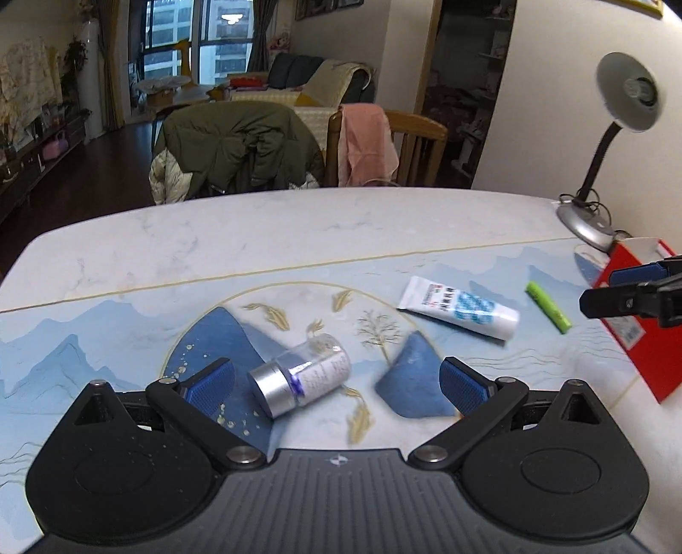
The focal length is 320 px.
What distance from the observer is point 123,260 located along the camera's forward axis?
0.34 m

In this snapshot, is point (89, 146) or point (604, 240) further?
point (89, 146)

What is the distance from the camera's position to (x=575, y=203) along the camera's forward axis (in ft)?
1.93

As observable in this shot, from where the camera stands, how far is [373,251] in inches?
15.73

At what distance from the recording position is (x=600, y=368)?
28.3cm

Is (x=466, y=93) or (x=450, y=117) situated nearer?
(x=450, y=117)

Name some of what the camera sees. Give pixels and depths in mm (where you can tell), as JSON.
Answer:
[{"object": "pink cloth", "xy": [367, 141], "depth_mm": 1012}, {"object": "desk lamp", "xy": [597, 171], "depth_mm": 519}, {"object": "green jacket", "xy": [239, 149], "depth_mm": 1018}, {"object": "silver cap", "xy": [273, 389], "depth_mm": 205}, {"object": "red box", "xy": [640, 324]}, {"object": "white cream tube", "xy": [460, 307], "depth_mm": 304}]

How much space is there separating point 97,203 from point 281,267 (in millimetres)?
2435

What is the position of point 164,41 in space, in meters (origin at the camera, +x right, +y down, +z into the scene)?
(-2.469, -3.453, 3.038)

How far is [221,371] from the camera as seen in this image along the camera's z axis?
0.12 meters

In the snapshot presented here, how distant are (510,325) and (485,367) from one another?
0.165 ft

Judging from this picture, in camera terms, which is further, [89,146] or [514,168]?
[89,146]

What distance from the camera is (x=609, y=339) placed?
1.054 ft

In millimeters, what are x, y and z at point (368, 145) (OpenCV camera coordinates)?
(105, -473, 1024)

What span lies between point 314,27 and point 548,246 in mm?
3405

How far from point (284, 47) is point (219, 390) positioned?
4.84 metres

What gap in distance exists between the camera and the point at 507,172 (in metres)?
1.03

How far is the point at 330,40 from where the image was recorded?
7.400ft
